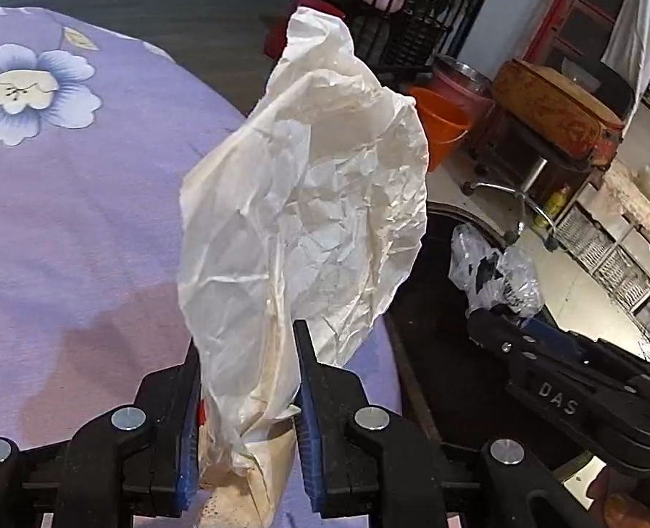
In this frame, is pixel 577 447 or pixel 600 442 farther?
pixel 577 447

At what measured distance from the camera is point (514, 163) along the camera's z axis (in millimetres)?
1957

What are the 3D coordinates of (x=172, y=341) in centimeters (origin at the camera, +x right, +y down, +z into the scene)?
(-7.1, 3.8, 20.1)

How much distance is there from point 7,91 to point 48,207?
142mm

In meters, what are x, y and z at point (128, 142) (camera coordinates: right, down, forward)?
(-0.140, -0.087, 0.288)

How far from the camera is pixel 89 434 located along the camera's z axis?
68mm

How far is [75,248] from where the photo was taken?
0.215 metres

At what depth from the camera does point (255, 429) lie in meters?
0.099

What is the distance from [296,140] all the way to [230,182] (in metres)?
0.022

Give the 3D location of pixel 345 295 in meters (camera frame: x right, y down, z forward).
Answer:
(0.006, 0.009, 0.131)

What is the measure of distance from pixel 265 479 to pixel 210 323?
4.2cm

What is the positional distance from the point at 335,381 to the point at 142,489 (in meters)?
0.047

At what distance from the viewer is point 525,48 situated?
1.899 meters

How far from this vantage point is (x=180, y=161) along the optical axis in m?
0.294

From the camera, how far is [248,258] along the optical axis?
95 millimetres

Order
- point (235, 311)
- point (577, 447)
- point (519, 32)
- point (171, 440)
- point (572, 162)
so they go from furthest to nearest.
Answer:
point (519, 32) → point (572, 162) → point (577, 447) → point (235, 311) → point (171, 440)

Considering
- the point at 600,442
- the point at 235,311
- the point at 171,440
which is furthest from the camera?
the point at 600,442

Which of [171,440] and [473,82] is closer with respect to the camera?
[171,440]

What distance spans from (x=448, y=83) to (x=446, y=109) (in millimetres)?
145

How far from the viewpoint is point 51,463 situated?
0.064 meters

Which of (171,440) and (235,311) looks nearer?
(171,440)

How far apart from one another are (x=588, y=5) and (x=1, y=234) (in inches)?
85.97

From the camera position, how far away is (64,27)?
34.3 centimetres
